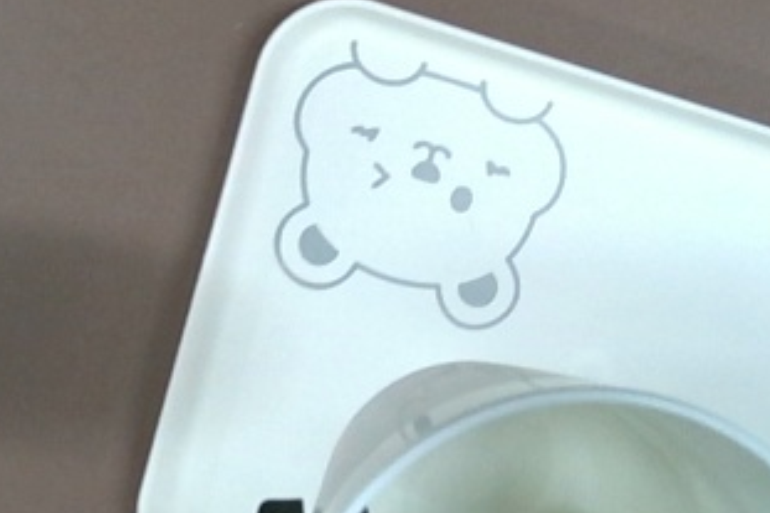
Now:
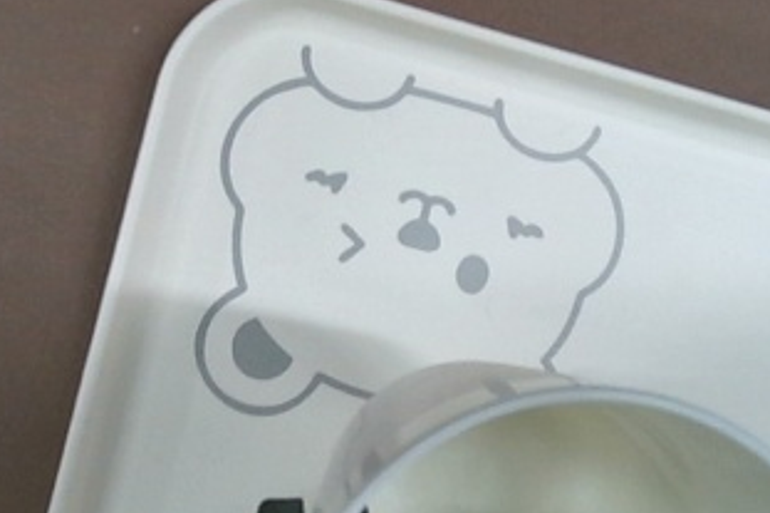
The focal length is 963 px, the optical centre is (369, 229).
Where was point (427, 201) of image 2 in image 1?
[432, 149]
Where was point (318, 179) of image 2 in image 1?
[359, 132]
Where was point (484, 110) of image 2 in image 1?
[473, 87]
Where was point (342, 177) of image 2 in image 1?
[376, 131]
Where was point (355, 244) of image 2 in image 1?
[383, 176]
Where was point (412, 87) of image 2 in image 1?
[425, 71]
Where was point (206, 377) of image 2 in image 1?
[281, 263]
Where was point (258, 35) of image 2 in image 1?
[322, 33]
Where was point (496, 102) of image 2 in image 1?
[482, 82]
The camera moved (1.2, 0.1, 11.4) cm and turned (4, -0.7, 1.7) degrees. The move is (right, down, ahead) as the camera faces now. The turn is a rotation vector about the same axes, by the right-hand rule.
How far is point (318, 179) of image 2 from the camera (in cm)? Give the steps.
Match in image 1: (359, 132)
Lens distortion: small
Without the rotation = (359, 132) rotated by (-4, 0.7, -1.7) degrees = (369, 200)
Disparity in x = 369 - 318 = 51 px
Pixels from centre = 369 - 369 = 0 px
Depth = (focal length * move right - pixels from centre * move ahead) / disparity = (963 * 1.2 - 0 * 11.4) / 51 = (1155.6 - 0) / 51 = 1155.6 / 51 = 22.7 cm
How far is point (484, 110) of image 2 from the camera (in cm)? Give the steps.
Match in image 1: (473, 87)
Lens distortion: small
Without the rotation = (473, 87) rotated by (-4, 0.7, -1.7) degrees = (481, 152)
Disparity in y = 152 - 110 = 42 px
Pixels from centre = 152 - 229 = -77 px
Depth = (focal length * move down - pixels from centre * move ahead) / disparity = (963 * 0.1 - (-77) * 11.4) / 42 = (96.3 - (-877.8)) / 42 = 974.1 / 42 = 23.2 cm
